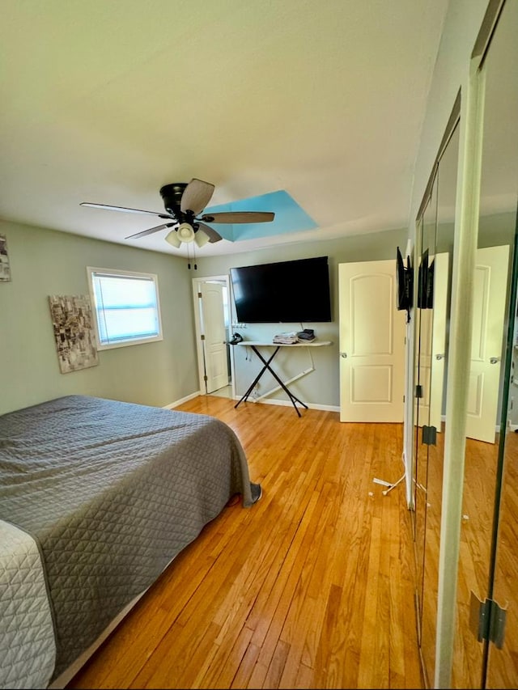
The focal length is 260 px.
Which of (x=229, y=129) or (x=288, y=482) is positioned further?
(x=288, y=482)

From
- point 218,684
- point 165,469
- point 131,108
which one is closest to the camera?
point 218,684

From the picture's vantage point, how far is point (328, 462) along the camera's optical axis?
2.41 m

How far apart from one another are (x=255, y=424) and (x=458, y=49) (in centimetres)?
327

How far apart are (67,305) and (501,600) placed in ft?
11.6

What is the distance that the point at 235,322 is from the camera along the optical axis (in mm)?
4176

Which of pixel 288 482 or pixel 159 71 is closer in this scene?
pixel 159 71

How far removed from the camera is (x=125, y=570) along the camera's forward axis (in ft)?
3.79

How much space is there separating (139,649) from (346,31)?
6.01 feet

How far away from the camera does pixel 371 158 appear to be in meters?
1.55

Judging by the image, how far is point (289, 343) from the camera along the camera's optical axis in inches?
138

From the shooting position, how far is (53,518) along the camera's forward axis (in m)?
1.04

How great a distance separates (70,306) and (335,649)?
127 inches

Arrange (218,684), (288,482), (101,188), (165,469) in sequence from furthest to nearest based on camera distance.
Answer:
1. (288,482)
2. (101,188)
3. (165,469)
4. (218,684)

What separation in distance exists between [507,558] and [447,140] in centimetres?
137

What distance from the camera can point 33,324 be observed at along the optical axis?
8.13ft

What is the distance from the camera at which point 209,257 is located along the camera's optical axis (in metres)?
4.21

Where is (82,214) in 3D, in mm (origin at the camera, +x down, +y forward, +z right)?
(-1116, 2238, -1508)

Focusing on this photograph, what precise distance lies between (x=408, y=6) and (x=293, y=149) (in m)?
0.71

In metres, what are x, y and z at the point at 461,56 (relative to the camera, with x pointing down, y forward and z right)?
(-0.70, 0.63, 0.49)

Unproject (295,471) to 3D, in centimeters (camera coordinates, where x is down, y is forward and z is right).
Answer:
(111, 230, 32)

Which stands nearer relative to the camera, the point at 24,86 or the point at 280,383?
the point at 24,86

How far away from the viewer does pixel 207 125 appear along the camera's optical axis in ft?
4.11
